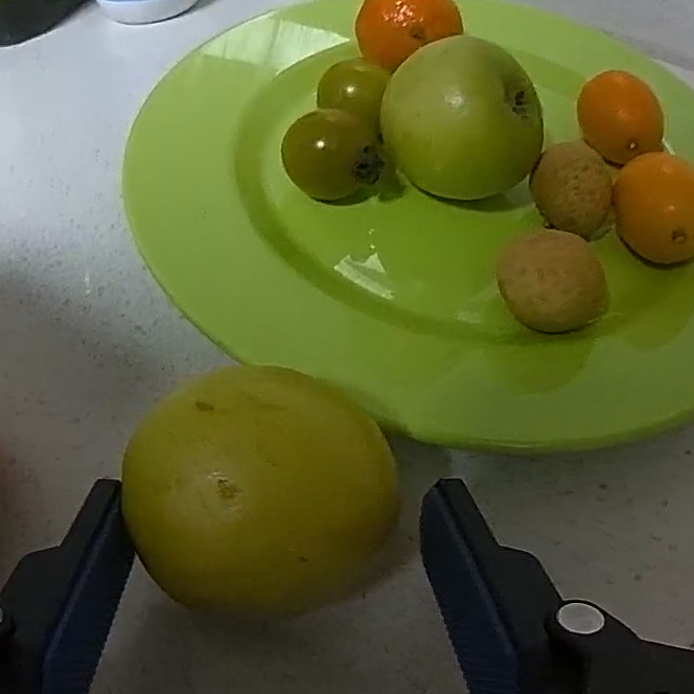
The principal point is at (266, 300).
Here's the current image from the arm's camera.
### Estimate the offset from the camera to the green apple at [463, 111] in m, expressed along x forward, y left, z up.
0.166, -0.051, 0.057

